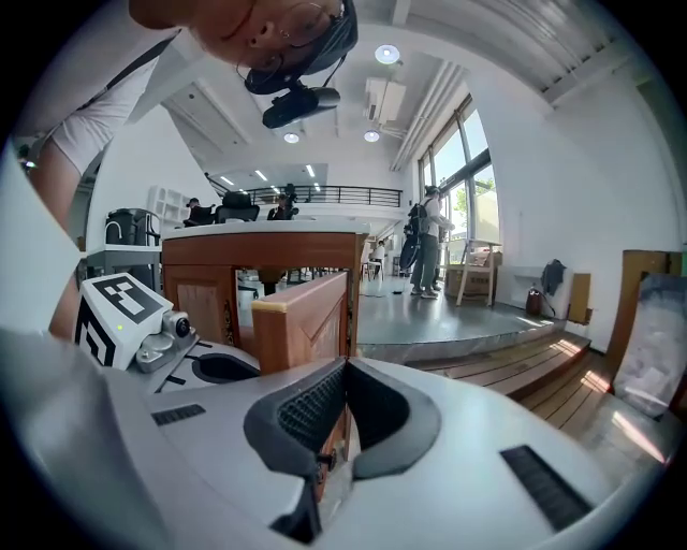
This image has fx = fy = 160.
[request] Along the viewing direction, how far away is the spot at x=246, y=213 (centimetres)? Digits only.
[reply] 167
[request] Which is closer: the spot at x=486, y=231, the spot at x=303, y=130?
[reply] spot at x=486, y=231
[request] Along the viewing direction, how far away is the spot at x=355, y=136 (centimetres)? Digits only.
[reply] 643
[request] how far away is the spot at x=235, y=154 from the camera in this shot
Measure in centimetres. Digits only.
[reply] 626
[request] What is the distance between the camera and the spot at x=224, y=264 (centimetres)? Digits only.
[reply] 35
